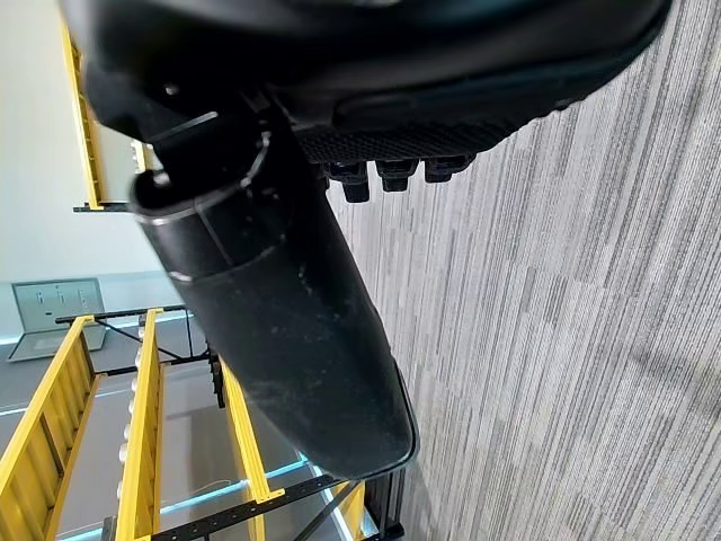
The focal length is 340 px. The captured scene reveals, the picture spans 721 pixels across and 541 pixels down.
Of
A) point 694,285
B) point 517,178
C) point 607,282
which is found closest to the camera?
point 694,285

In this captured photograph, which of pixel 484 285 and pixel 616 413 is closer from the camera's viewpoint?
pixel 616 413

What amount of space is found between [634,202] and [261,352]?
2.321 feet

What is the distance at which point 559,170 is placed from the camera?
67.3 cm

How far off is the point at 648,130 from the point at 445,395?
0.819 meters

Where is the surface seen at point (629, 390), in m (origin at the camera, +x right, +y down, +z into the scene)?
(0.483, 0.198, 0.607)

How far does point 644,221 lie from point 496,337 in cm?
40.7

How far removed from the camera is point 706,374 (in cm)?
50.6

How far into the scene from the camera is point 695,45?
472 millimetres

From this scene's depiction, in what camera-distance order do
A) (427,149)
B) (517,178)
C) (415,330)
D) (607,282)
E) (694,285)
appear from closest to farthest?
(427,149)
(694,285)
(607,282)
(517,178)
(415,330)

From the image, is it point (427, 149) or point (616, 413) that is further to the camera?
point (616, 413)

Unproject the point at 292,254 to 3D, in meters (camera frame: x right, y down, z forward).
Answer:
(-0.012, -0.005, 0.060)

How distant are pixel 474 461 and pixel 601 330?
56.2cm

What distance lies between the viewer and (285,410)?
75 millimetres

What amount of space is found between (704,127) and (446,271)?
0.603 metres

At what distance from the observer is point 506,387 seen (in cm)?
85.0

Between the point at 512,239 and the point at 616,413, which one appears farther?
the point at 512,239

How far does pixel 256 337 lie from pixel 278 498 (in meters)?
1.195

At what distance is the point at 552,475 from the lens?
762 mm

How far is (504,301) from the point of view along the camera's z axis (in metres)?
0.828

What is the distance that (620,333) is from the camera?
1.999 ft

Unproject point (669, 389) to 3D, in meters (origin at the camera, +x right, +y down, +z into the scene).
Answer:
(0.508, 0.180, 0.552)

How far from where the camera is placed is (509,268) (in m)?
0.804
